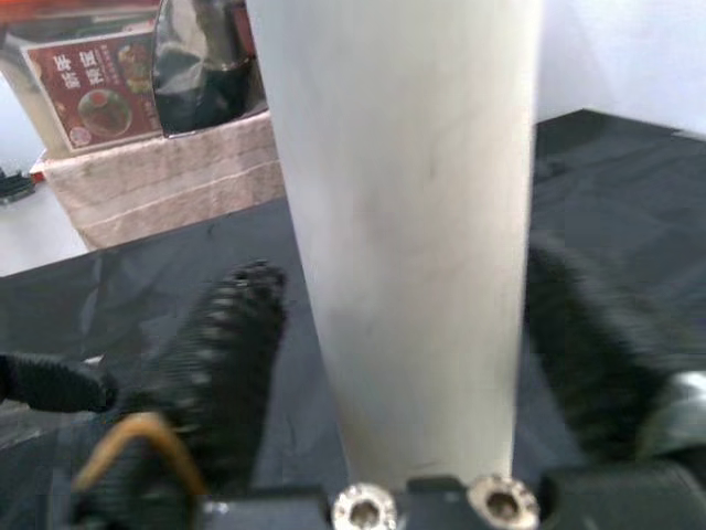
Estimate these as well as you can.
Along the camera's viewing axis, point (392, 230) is 3 inches out.
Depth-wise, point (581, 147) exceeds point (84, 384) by 14 inches.
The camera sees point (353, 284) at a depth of 3 inches.
